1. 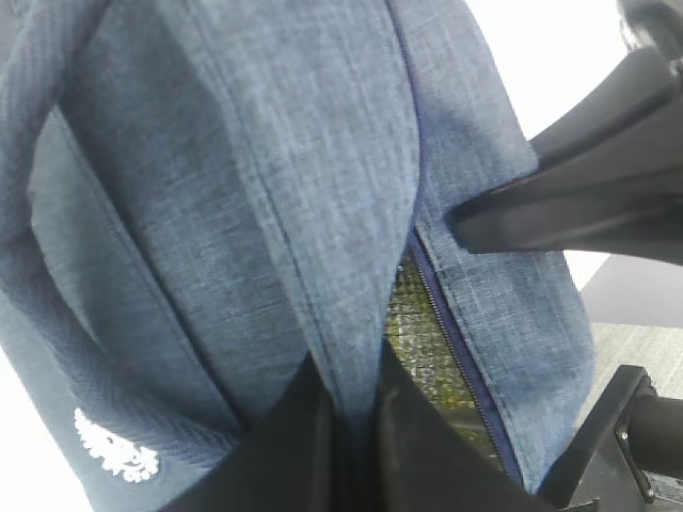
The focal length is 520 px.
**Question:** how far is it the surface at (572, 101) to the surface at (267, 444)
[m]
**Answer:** 0.525

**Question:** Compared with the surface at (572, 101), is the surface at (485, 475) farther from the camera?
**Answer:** Nope

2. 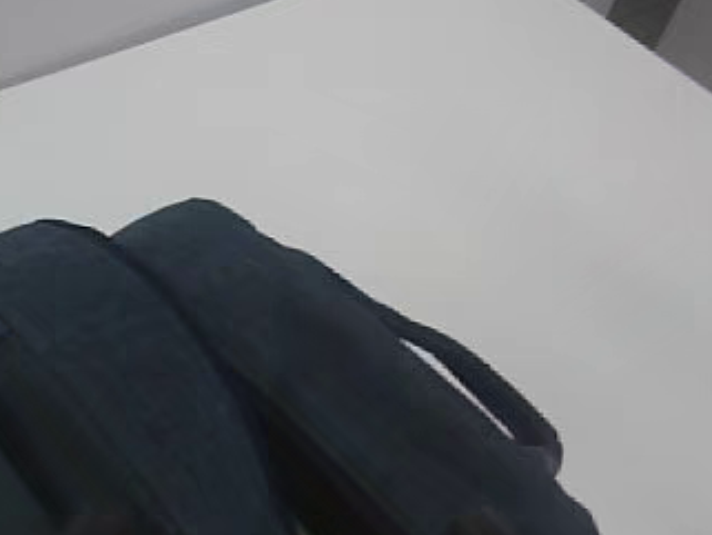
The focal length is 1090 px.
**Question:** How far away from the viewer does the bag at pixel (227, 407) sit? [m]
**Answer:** 0.311

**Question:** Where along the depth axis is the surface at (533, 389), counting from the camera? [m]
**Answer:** 0.579

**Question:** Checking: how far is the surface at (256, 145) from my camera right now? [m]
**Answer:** 0.660

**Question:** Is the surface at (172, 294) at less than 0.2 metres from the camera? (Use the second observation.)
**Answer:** Nope

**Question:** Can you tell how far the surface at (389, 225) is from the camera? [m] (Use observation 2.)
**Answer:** 0.639

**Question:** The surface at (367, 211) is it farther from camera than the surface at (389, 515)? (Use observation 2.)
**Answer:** Yep

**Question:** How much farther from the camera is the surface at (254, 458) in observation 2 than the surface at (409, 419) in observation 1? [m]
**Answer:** 0.222

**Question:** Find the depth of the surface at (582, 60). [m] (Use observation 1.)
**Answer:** 0.530

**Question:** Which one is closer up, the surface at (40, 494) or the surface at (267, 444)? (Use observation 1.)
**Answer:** surface at (267, 444)

